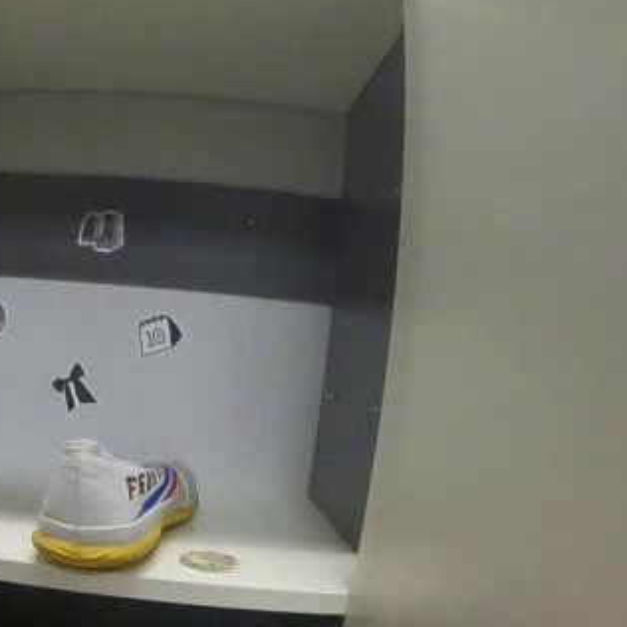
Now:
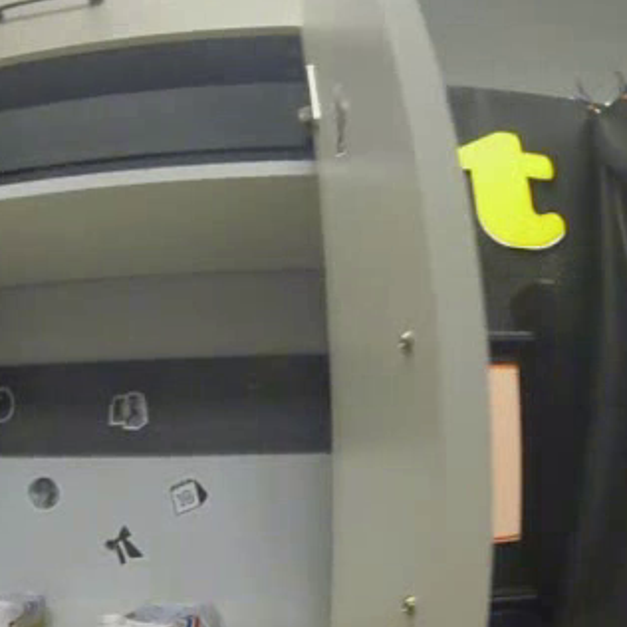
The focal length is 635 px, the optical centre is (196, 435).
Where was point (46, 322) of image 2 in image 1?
[19, 132]
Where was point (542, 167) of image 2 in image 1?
hidden
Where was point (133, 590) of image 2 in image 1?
[77, 446]
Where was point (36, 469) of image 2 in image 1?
out of view
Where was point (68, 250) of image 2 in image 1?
[68, 45]
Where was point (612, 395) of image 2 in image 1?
hidden
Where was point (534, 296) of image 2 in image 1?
hidden
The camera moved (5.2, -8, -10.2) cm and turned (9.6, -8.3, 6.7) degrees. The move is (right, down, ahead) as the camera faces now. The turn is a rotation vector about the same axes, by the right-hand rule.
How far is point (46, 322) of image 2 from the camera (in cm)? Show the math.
Match in image 1: (19, 132)
Lens distortion: too large to triangulate
Depth by eye: about 74.5 cm
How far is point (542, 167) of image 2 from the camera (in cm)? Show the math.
Match in image 1: hidden, so can't triangulate
Depth by eye: about 100.0 cm
